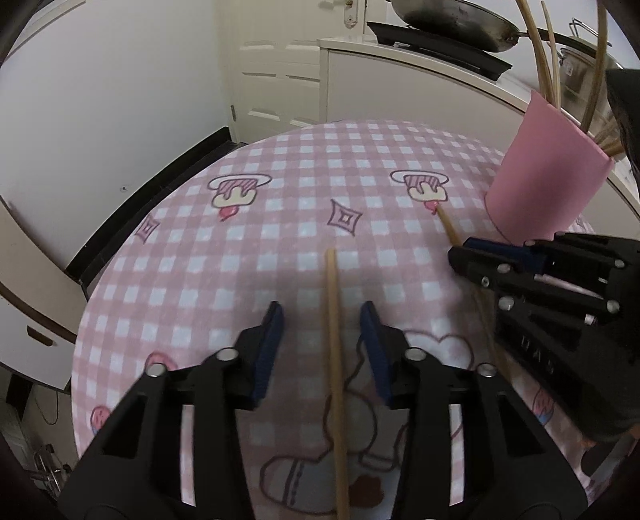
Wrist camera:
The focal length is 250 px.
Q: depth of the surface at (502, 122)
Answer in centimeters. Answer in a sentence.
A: The surface at (502, 122) is at a depth of 28.5 cm.
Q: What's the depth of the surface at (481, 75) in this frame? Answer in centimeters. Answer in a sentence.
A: Relative to the camera, the surface at (481, 75) sits at a depth of 29.1 cm.
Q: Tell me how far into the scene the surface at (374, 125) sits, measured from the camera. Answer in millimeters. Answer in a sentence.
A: The surface at (374, 125) is at a depth of 247 mm.
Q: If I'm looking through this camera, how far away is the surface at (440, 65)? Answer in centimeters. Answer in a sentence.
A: The distance between the lens and the surface at (440, 65) is 28.2 cm.
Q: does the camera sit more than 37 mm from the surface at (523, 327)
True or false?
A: True.
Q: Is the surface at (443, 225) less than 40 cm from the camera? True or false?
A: True.
